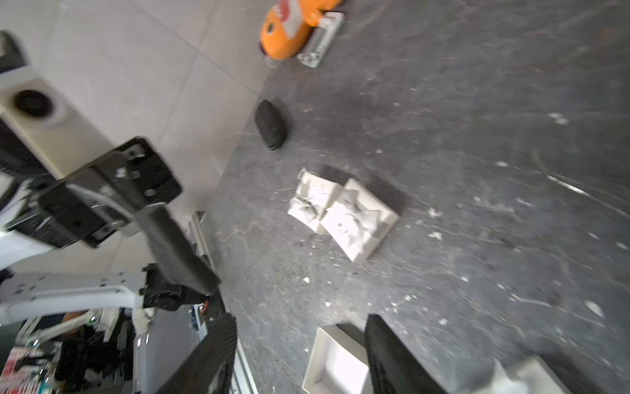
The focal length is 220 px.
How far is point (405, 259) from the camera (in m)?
0.26
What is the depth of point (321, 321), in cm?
31.6
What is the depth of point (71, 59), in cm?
50.4
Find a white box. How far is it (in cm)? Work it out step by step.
Location: (368, 204)
Edges: (333, 203), (380, 241)
Size in the image = √((380 − 333)² + (241 − 203)²) = 60 px
True size ≈ 7.5 cm
Depth = focal length × true size ÷ size in the image = 220 × 7.5 ÷ 60 = 27.5 cm
